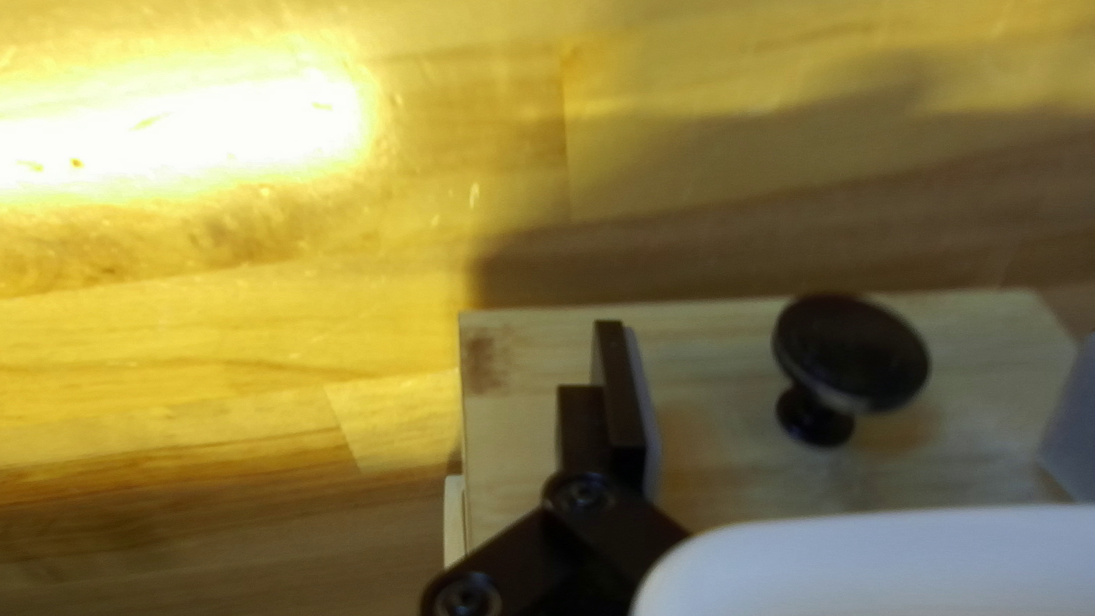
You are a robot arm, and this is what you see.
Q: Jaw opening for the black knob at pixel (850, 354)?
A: ~2.8 cm.
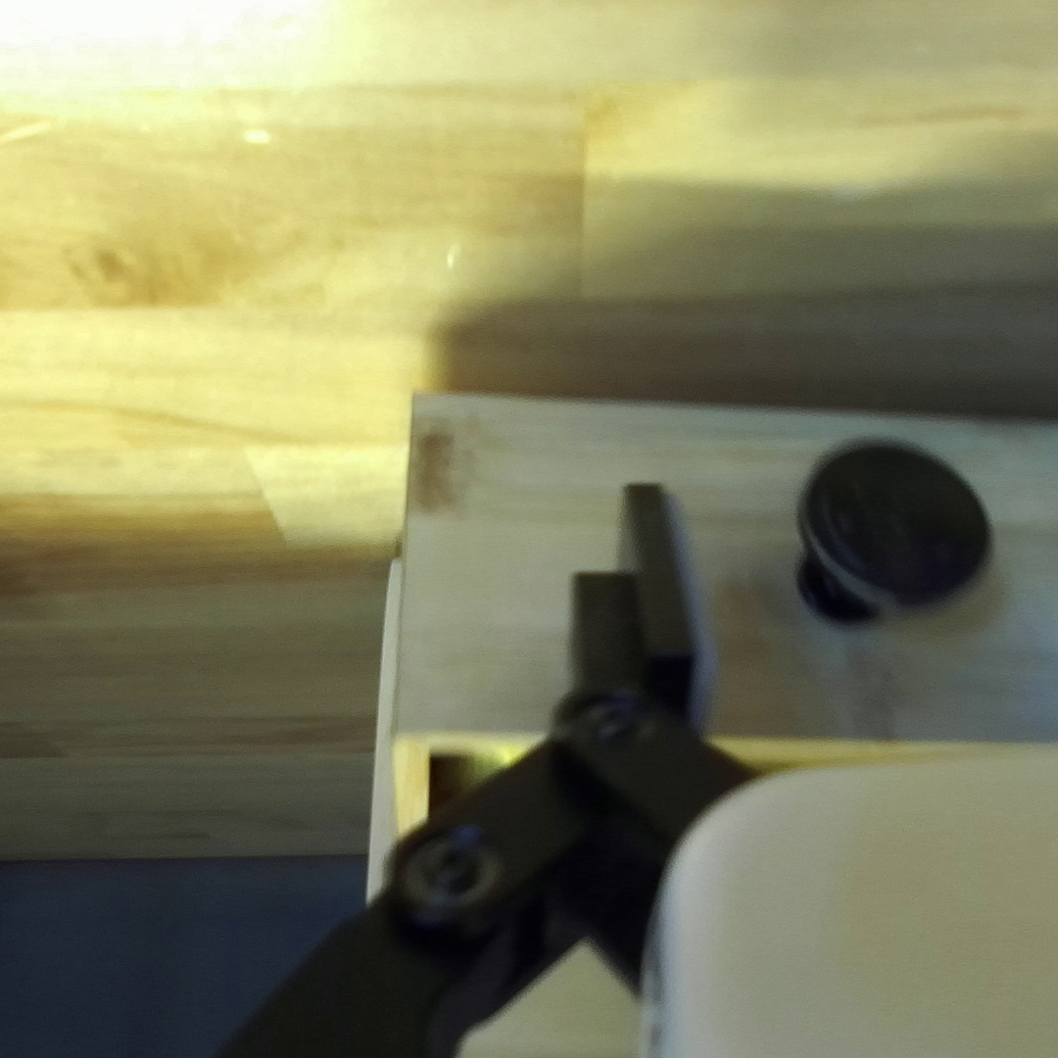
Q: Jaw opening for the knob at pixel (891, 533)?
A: ~3.1 cm.
